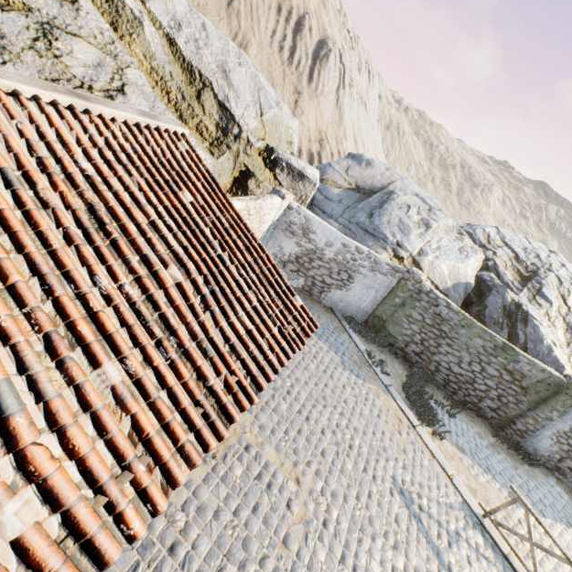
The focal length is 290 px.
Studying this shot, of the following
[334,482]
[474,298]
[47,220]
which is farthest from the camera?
[474,298]

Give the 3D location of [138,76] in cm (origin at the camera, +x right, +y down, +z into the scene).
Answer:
(-435, -618, 856)

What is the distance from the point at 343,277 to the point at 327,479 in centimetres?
734

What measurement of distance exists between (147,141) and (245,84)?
942cm

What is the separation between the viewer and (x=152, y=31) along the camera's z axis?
9.40 meters

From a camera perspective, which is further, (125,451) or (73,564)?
(125,451)

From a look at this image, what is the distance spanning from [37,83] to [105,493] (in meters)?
4.34

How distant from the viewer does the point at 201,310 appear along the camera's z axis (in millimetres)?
3422

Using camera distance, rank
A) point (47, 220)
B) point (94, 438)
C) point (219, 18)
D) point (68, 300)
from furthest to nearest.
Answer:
point (219, 18) > point (47, 220) > point (68, 300) > point (94, 438)

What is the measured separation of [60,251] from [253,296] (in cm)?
230

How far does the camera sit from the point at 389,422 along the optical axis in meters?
8.77

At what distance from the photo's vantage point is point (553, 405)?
33.4ft

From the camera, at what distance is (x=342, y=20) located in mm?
42118

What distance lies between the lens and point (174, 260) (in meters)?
3.50

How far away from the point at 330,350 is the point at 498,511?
5.73 metres

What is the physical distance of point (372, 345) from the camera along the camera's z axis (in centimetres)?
1187

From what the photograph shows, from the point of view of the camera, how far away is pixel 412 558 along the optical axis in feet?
19.5

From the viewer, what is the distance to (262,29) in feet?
96.2

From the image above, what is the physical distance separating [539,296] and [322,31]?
1471 inches

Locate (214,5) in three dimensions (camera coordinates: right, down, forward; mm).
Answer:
(-6500, -25582, 26428)

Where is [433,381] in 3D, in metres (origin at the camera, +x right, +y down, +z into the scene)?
(5.82, 3.76, 11.64)

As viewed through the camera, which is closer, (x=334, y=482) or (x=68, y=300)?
(x=68, y=300)
